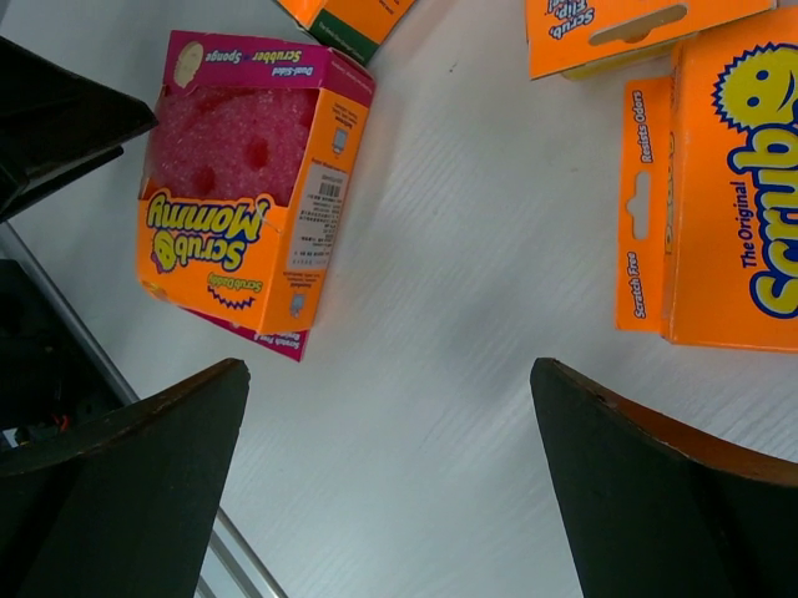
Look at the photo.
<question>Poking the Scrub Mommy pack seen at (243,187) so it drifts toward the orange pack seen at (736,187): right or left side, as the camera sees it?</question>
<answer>left</answer>
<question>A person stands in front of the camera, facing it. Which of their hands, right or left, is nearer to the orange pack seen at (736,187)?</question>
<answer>left</answer>
